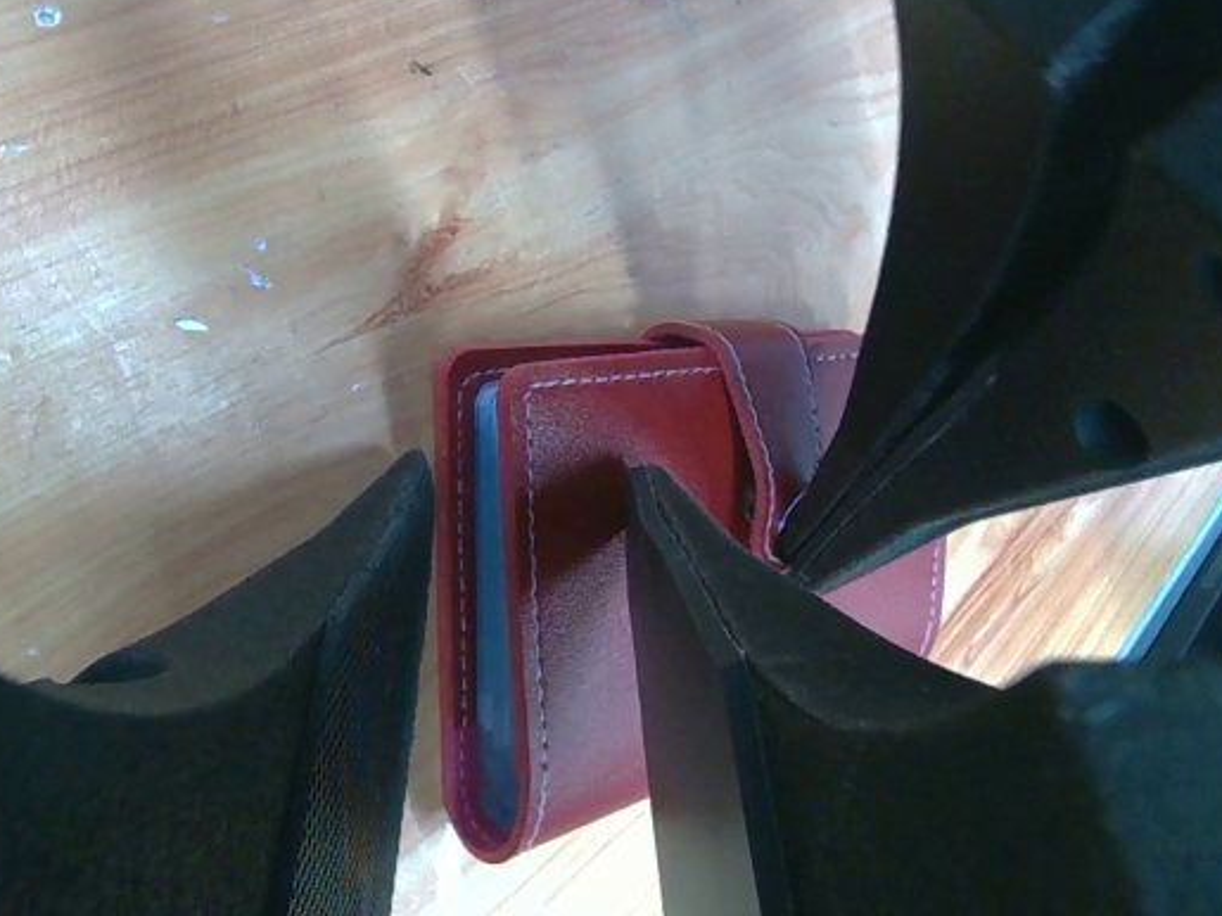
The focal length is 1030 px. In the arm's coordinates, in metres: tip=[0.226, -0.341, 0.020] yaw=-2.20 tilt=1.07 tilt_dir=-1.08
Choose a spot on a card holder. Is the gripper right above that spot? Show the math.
Card holder: at (577, 561)
Going straight down, the gripper lands at: (527, 484)
Gap right in the picture ≈ 0.004 m
Gap up in the picture ≈ -0.011 m
Picture right, in the arm's axes = (cos(yaw), sin(yaw)) = (cos(-2.20), sin(-2.20)) = (-0.589, -0.808)
Picture up, in the arm's axes = (-sin(yaw), cos(yaw)) = (0.808, -0.589)
Move = gap right · picture right + gap up · picture up = 0.004 · (-0.589, -0.808) + (-0.011) · (0.808, -0.589) = (-0.011, 0.003) m
Goal = tip + move = (0.226, -0.341) + (-0.011, 0.003) = (0.215, -0.338) m
Distance to move = √((-0.011)² + 0.003²) = 0.011 m
Lined up (within 0.02 m)? 0.011 < 0.02, so yes
